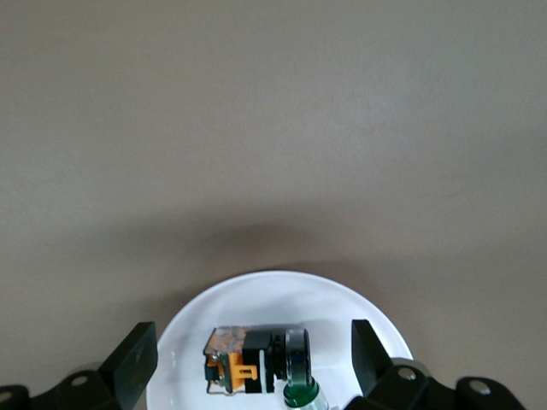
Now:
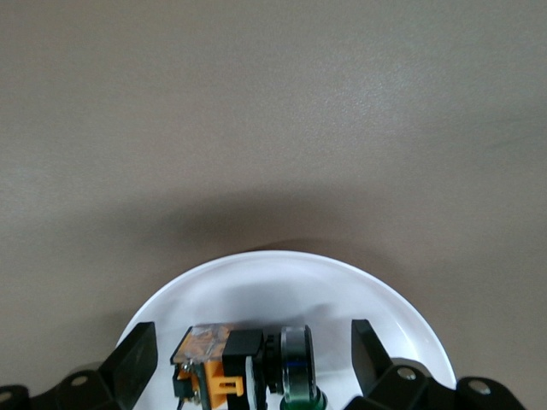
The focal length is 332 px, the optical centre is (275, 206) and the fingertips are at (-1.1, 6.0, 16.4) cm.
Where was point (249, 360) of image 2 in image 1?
[262, 352]
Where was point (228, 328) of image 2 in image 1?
[244, 330]
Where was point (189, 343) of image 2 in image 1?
[215, 340]
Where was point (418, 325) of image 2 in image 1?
[390, 332]
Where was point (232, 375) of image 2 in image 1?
[249, 364]
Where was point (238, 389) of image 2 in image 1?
[253, 375]
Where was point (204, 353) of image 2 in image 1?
[227, 347]
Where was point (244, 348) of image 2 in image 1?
[258, 344]
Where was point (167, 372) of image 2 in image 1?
[198, 361]
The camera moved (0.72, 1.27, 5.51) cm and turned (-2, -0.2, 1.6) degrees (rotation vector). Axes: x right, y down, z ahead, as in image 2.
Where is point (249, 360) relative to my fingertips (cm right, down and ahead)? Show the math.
Same point in image 1: (262, 352)
Lens distortion: small
With the camera's turn undone = (262, 352) rotated by (2, 0.2, -1.6) degrees = (267, 339)
Shift in y = 339 - 360 = -21 px
Pixels from centre = 339 - 206 = 133 px
Depth = (focal length · move down - pixels from centre · move ahead) / shift = (332 · 1.27 - 133 · 5.51) / (-21) = (421.64 - 732.83) / (-21) = -311.19 / (-21) = 14.8 cm
Right of the camera = (x - centre x) · depth / focal length = (249 - 275) · 14.8 / 332 = -1.2 cm
Down from the camera = (y - centre y) · depth / focal length = (360 - 206) · 14.8 / 332 = 6.9 cm
From the fingertips = (right, down, depth) - fingertips = (-1.2, 6.9, 14.8) - (-1.1, 6.0, 16.4) = (-0.1, 0.9, -1.6) cm
Between the fingers? yes
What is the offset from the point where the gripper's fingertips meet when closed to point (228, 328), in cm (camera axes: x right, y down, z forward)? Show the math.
Same point in image 1: (244, 330)
Lens distortion: small
With the camera's turn undone = (244, 330) rotated by (2, 0.2, -1.6) degrees = (249, 318)
Shift in x = 249 - 228 = 21 px
Pixels from centre = 249 - 275 = -26 px
Depth = (focal length · move right - pixels from centre · move ahead) / shift = (332 · 0.72 - (-26) · 5.51) / 21 = (239.04 - (-143.26)) / 21 = 382.3 / 21 = 18.2 cm
Right of the camera = (x - centre x) · depth / focal length = (228 - 275) · 18.2 / 332 = -2.6 cm
Down from the camera = (y - centre y) · depth / focal length = (328 - 206) · 18.2 / 332 = 6.7 cm
From the fingertips = (right, down, depth) - fingertips = (-2.6, 6.7, 18.2) - (-1.1, 6.0, 16.4) = (-1.5, 0.7, 1.8) cm
Between the fingers? no
